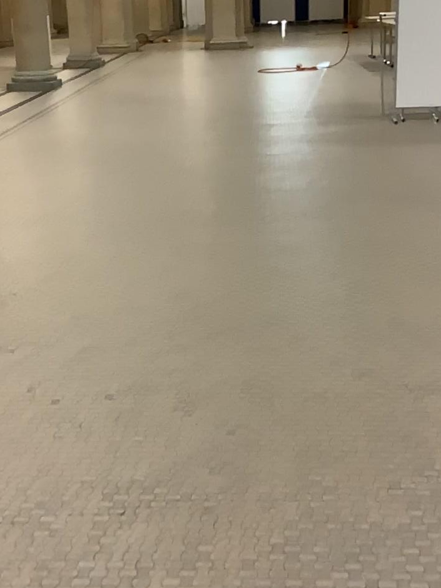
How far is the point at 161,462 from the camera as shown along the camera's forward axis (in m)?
3.25

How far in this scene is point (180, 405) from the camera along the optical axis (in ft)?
12.0

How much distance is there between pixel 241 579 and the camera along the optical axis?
8.57 ft

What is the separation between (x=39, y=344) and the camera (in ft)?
14.1

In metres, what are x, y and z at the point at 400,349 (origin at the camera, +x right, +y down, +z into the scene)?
(0.74, 0.23, 4.11)

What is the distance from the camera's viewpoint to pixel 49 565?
270 cm

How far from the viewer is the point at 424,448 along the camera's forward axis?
3280mm

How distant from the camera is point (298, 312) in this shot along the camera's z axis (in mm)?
4579

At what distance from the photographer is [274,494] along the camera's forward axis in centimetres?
302

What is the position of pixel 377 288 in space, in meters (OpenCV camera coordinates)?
(0.76, -0.03, 4.83)

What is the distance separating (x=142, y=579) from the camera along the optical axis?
2.63 meters

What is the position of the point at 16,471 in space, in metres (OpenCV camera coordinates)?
(-0.65, 0.57, 3.21)
